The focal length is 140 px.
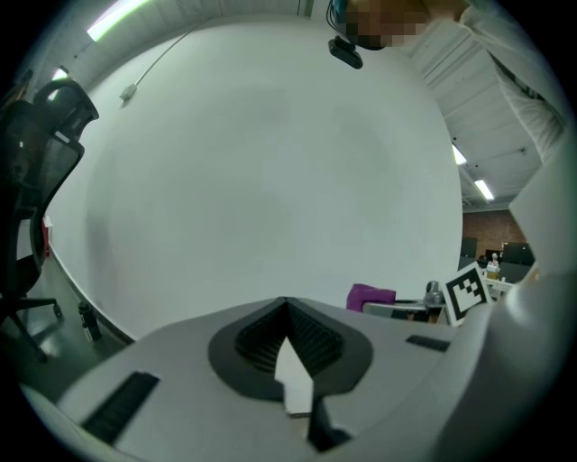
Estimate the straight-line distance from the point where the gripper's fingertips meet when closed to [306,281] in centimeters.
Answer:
27.3

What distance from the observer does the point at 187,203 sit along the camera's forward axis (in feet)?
1.108

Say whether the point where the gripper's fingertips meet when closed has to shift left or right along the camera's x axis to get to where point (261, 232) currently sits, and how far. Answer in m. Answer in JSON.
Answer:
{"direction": "left", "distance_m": 0.079}

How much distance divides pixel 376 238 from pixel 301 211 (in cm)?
25.2

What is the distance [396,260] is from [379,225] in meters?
0.141

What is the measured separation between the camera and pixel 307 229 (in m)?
0.369

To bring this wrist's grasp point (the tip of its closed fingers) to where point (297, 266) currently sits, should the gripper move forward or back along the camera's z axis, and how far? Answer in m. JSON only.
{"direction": "forward", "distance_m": 0.255}

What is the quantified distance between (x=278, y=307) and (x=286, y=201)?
0.304 metres

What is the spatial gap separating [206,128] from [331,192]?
17.73 inches

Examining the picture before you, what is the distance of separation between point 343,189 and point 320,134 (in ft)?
0.625

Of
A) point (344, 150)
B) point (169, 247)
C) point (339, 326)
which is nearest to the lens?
point (339, 326)

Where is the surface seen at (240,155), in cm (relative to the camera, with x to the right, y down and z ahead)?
(-13.9, -22.0, 35.1)

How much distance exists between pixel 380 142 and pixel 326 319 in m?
0.589

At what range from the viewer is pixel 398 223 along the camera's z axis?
0.387 meters

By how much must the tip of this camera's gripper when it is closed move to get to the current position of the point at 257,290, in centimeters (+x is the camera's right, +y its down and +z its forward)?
(-9.4, 10.9, 24.6)

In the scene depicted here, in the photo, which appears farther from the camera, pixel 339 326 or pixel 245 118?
pixel 245 118

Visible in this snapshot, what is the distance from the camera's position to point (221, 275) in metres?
0.348

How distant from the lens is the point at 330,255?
1.222 feet

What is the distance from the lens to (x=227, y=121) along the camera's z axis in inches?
13.55

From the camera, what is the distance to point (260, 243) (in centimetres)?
35.8

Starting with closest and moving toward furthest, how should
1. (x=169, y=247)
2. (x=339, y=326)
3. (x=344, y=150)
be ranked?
(x=339, y=326), (x=169, y=247), (x=344, y=150)

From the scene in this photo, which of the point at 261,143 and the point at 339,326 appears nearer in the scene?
the point at 339,326

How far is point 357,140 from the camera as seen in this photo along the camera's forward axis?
0.383 meters

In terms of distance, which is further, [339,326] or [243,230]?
[243,230]

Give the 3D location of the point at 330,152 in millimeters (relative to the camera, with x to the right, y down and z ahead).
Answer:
(129, -243, 375)

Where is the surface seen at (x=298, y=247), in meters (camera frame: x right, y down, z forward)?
(0.028, 0.044, 0.366)

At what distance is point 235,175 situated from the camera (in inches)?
13.80
